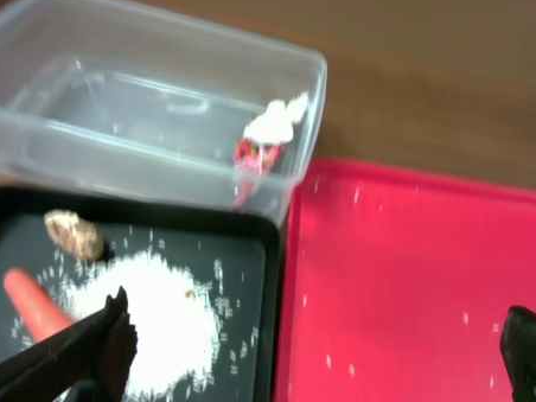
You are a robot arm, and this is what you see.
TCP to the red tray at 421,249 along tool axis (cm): 28.6
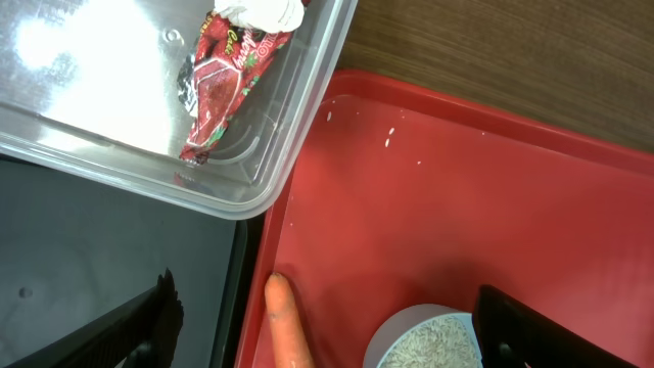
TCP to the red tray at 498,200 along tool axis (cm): 17.0
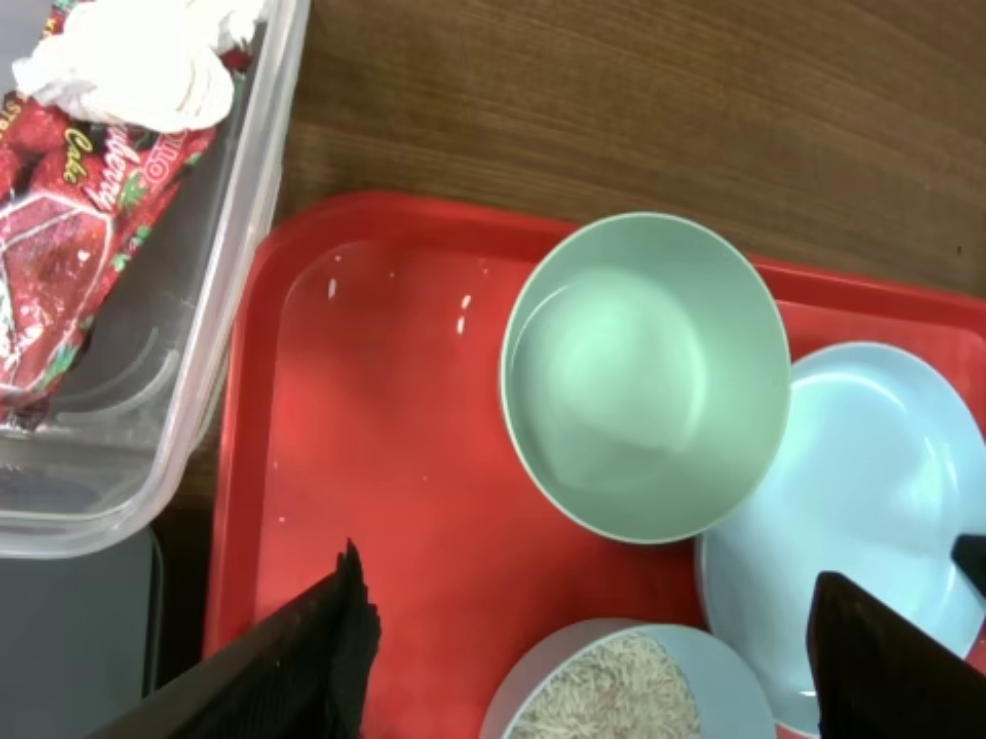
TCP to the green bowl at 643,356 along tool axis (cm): 19.5
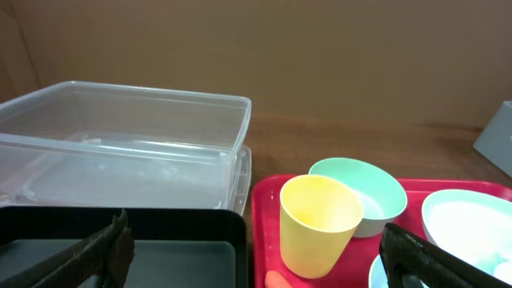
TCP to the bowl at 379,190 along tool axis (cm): 23.0
